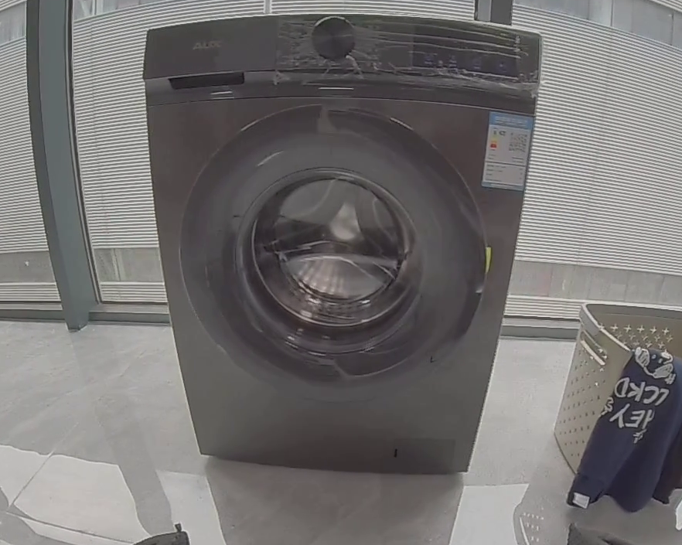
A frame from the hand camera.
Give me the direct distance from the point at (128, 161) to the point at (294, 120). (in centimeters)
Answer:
108 centimeters
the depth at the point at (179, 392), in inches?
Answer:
42 inches
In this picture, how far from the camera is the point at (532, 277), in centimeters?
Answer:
144 centimeters
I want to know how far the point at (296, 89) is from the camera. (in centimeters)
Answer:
56 centimeters
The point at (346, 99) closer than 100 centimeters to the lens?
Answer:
yep
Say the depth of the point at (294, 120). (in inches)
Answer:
23 inches
